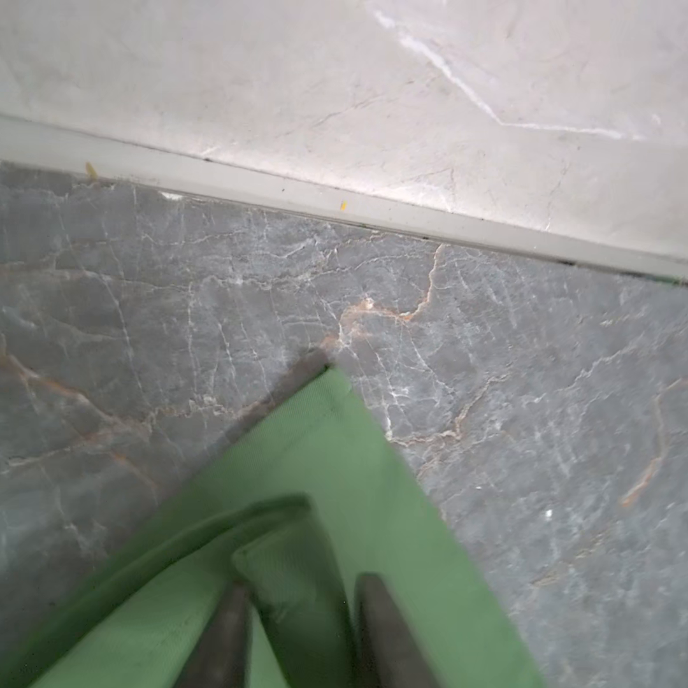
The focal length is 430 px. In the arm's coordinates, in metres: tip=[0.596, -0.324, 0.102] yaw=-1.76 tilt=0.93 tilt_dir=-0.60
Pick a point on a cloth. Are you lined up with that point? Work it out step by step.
Cloth: at (111, 643)
Where the gripper would land if lowered straight down: (207, 579)
Error right in the image ≈ -0.032 m
Error up in the image ≈ -0.015 m
Image right, in the arm's axes = (cos(yaw), sin(yaw)) = (cos(-1.76), sin(-1.76)) = (-0.188, -0.982)
Image up, in the arm's axes = (-sin(yaw), cos(yaw)) = (0.982, -0.188)
Move = error right × image right + error up × image up = -0.032 × (-0.188, -0.982) + (-0.015) × (0.982, -0.188) = (-0.009, 0.034) m
New position = tip + move = (0.596, -0.324) + (-0.009, 0.034) = (0.587, -0.290) m
Length of the move = √((-0.009)² + 0.034²) = 0.035 m
Lined up (within 0.02 m)? 0.035 ≥ 0.02, so no
